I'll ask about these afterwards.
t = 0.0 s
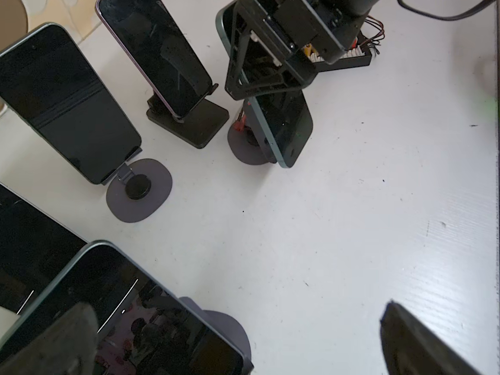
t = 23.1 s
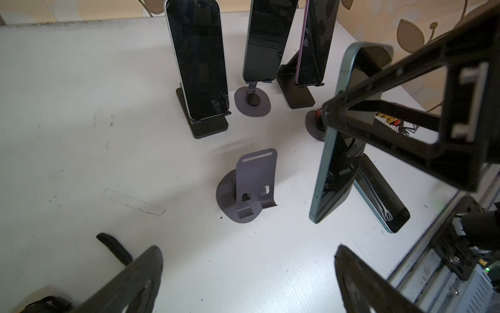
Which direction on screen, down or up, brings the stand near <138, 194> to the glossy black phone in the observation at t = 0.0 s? up
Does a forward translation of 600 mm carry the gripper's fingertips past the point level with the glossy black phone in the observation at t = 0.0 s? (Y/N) Y
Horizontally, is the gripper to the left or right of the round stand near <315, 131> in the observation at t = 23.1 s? left
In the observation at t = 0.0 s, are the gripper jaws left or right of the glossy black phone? right
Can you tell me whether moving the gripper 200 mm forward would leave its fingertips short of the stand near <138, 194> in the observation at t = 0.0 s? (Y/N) Y
